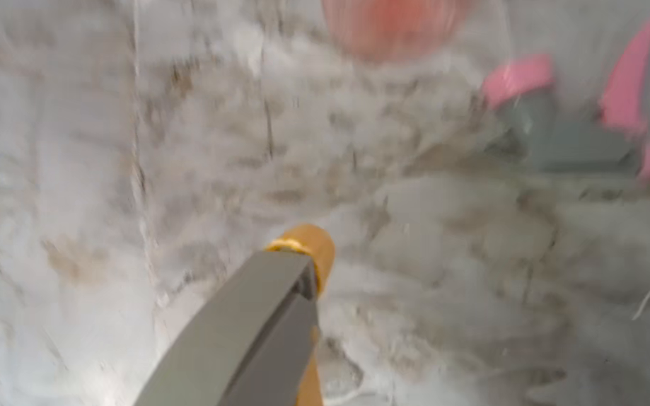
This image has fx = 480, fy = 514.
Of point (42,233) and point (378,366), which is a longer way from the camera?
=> point (42,233)
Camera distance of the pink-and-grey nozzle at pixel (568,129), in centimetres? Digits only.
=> 28.2
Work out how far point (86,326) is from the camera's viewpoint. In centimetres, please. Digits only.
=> 28.2
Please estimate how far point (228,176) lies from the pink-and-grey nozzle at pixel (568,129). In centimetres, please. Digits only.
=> 18.4
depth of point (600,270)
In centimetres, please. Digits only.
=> 27.5
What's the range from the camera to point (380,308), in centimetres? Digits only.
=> 27.5
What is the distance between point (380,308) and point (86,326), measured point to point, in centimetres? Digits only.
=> 18.5
